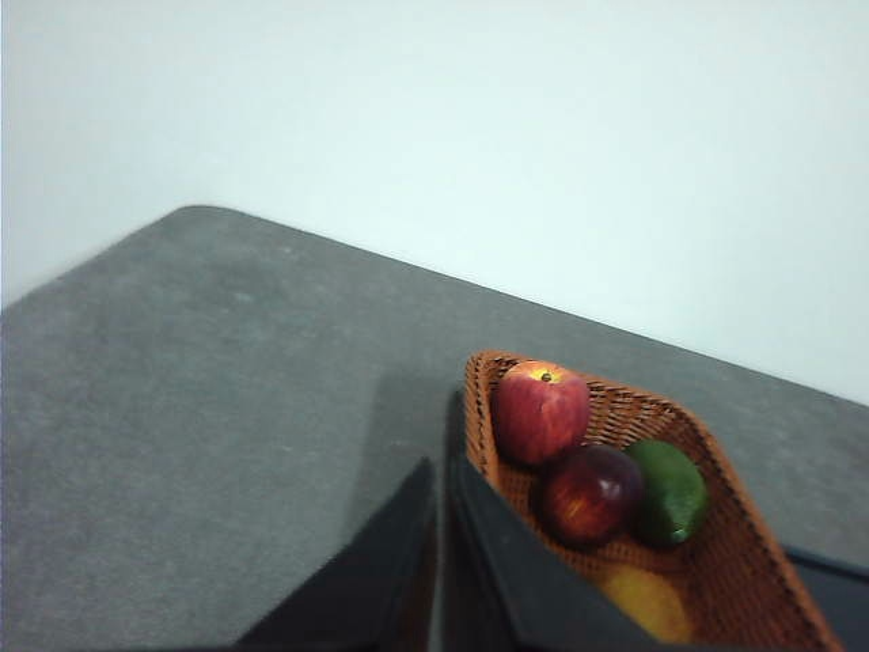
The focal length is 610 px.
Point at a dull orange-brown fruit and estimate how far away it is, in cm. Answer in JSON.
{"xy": [645, 601], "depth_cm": 30.7}
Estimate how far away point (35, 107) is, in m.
0.68
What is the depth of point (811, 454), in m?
0.65
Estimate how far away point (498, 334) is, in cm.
66.6
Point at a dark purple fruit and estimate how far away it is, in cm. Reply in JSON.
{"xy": [591, 496], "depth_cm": 36.7}
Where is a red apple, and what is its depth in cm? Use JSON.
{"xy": [542, 412], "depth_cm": 41.3}
